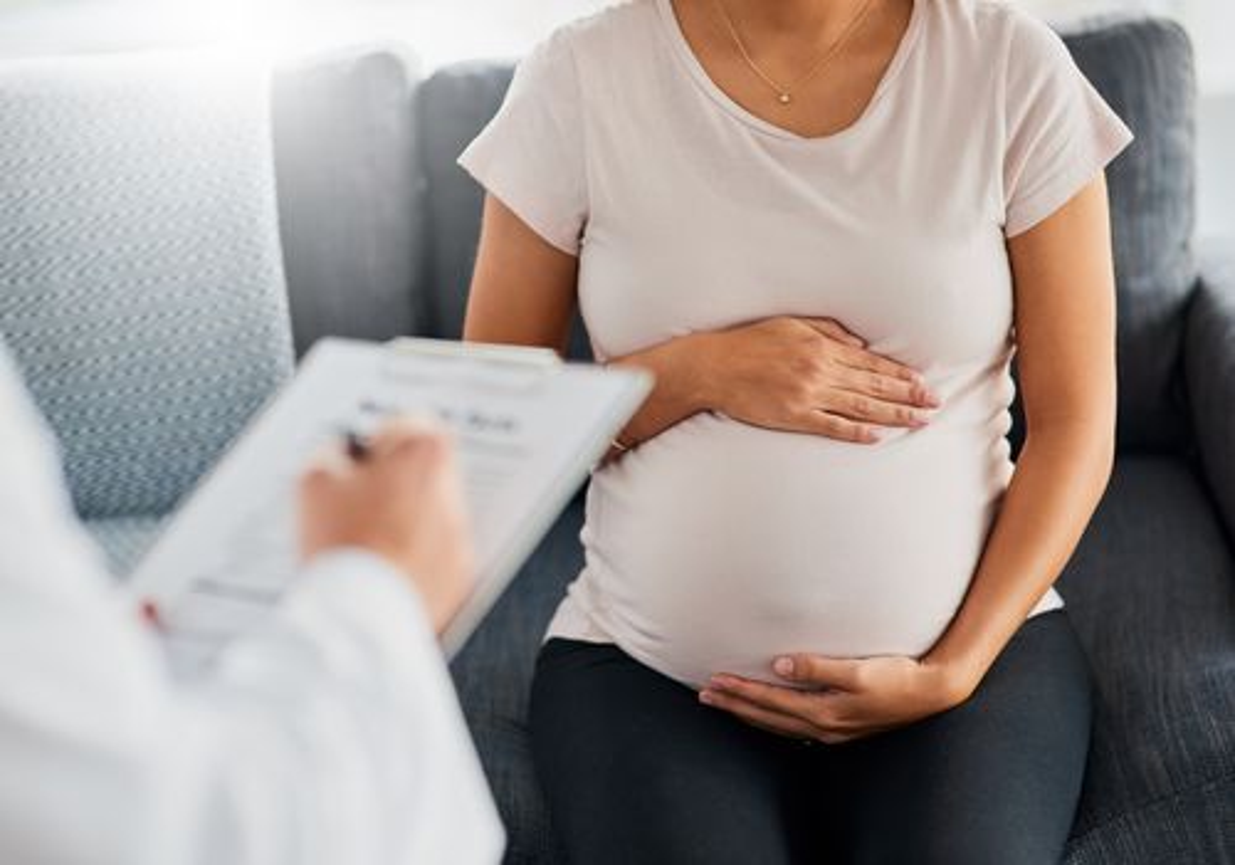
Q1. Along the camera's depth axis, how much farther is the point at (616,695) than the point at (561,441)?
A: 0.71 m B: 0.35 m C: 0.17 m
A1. B

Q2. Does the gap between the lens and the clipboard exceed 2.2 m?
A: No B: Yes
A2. A

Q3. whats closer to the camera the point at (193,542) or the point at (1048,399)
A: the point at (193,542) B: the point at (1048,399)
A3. A

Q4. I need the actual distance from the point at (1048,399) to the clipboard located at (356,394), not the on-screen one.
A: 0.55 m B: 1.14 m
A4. A

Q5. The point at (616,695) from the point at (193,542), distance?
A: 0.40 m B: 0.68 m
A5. A

